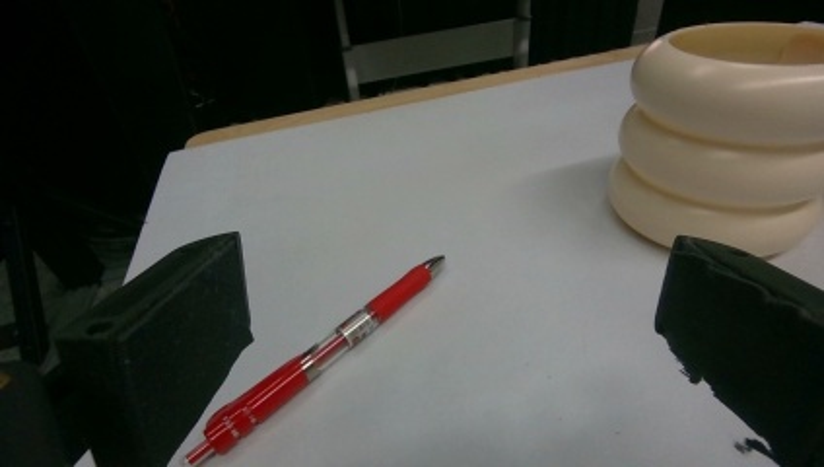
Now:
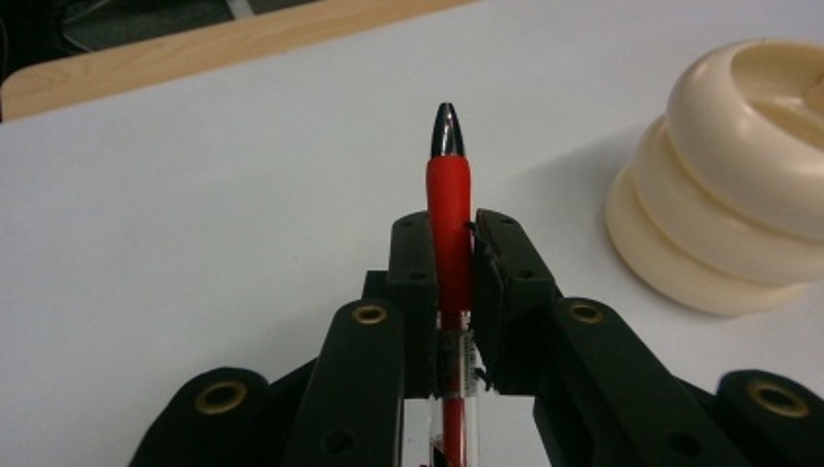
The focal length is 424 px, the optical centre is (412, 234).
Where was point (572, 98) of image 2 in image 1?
[600, 131]
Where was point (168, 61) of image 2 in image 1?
[292, 125]
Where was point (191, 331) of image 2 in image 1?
[263, 251]
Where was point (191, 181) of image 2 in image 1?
[288, 176]
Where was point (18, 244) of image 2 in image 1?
[173, 204]
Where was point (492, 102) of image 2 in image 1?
[528, 134]
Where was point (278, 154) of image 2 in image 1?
[352, 163]
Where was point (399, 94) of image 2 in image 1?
[451, 131]
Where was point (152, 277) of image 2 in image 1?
[247, 222]
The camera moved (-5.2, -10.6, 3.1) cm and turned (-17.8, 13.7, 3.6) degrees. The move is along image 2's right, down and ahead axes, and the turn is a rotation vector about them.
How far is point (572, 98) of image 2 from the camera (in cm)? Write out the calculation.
Same point in image 1: (600, 131)
Lens distortion: small
Without the rotation = (600, 131) rotated by (17.8, -13.7, -3.6) degrees = (493, -21)
Parallax in y = -21 - 98 = -119 px
Pixels from centre = -21 - 234 = -255 px
Depth = (focal length * move down - pixels from centre * move ahead) / parallax = (424 * (-10.6) - (-255) * 3.1) / (-119) = (-4494.4 - (-790.5)) / (-119) = -3703.9 / (-119) = 31.1 cm
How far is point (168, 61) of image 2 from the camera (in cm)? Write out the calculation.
Same point in image 1: (292, 125)
Lens distortion: small
Without the rotation = (292, 125) rotated by (17.8, -13.7, -3.6) degrees = (128, -44)
Parallax in y = -44 - 61 = -105 px
Pixels from centre = -44 - 234 = -278 px
Depth = (focal length * move down - pixels from centre * move ahead) / parallax = (424 * (-10.6) - (-278) * 3.1) / (-105) = (-4494.4 - (-861.8)) / (-105) = -3632.6 / (-105) = 34.6 cm
